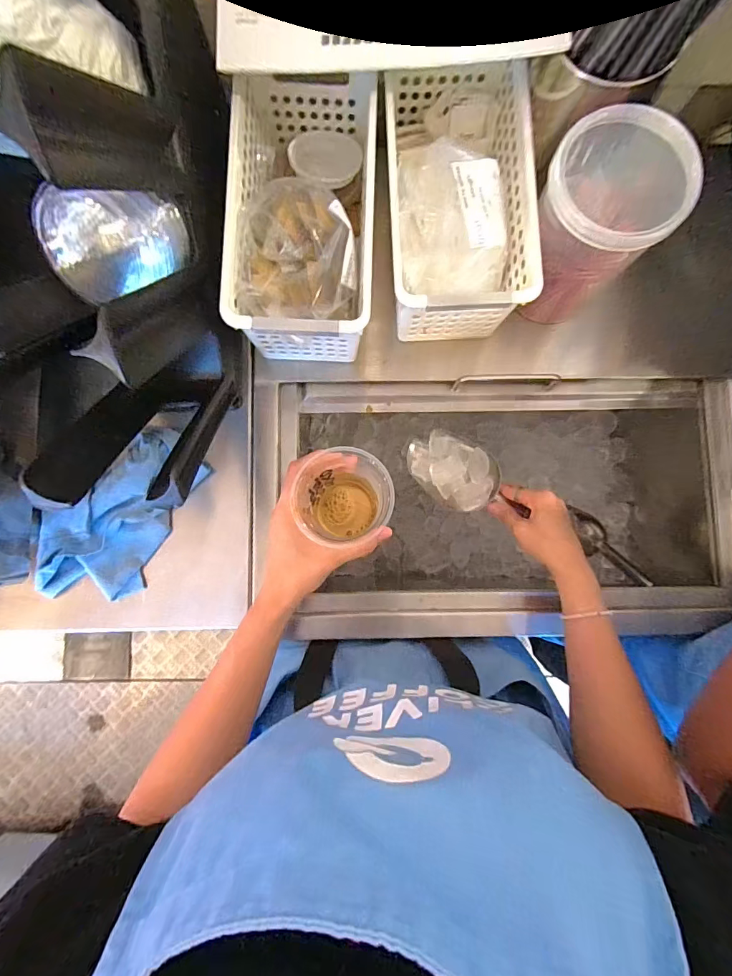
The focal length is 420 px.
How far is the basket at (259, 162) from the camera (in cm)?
43.8
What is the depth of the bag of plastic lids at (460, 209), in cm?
40.5
